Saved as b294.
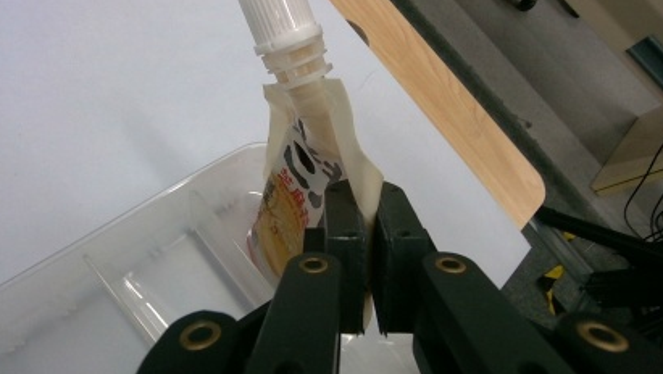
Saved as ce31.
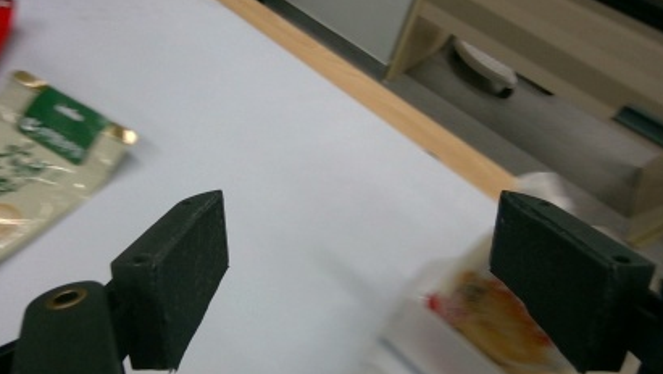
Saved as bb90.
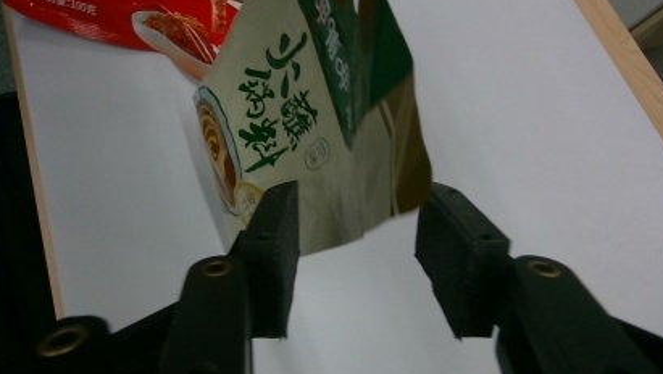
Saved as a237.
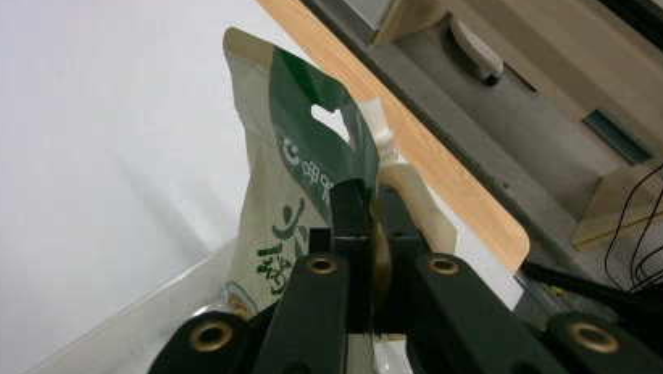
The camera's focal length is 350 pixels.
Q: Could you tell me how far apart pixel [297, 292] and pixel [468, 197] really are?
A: Around 38.3cm
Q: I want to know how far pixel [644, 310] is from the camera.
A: Around 93.7cm
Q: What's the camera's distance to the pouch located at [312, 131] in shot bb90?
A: Around 13.3cm
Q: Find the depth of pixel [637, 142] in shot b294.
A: Around 130.9cm
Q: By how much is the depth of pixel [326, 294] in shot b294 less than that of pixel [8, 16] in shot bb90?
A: 17.2cm
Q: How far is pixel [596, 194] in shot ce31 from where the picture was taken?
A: Around 143.2cm
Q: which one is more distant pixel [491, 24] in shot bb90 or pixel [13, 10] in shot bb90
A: Pixel [491, 24] in shot bb90
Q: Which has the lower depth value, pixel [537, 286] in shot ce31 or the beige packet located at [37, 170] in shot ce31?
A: Pixel [537, 286] in shot ce31
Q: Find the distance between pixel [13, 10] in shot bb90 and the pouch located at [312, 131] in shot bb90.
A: Around 25.2cm
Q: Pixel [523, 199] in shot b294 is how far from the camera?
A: Around 34.2cm
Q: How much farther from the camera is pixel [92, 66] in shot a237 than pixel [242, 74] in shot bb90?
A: 14.6cm
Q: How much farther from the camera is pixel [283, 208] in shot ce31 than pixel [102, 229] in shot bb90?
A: 11.8cm
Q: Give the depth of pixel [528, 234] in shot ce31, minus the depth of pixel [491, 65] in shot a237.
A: -156.5cm
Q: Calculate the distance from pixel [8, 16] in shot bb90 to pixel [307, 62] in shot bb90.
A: Around 24.6cm
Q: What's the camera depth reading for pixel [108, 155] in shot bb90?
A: Around 21.9cm
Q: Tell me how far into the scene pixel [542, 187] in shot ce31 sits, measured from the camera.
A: Around 16.9cm
